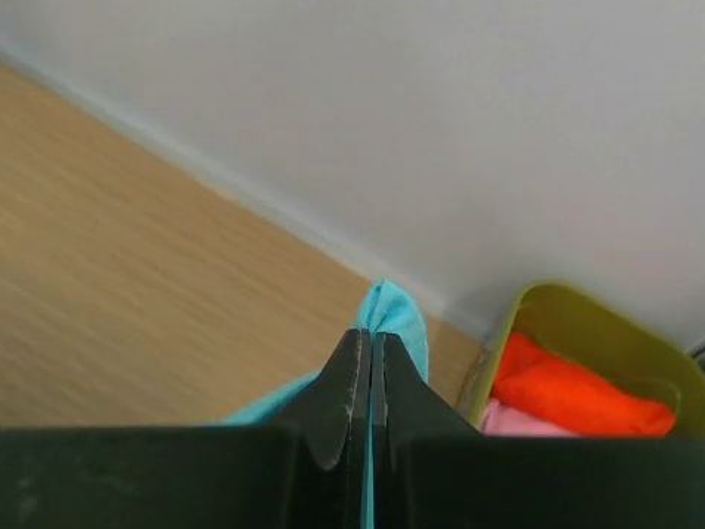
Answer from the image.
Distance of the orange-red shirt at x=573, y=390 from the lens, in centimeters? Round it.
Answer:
63
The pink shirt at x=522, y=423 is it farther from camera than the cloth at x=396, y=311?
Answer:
Yes
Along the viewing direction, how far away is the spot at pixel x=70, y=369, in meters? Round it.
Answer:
0.63
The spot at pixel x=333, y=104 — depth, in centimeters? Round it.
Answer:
72
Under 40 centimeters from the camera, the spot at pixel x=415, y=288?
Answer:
No
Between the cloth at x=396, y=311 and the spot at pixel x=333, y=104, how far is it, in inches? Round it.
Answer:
23
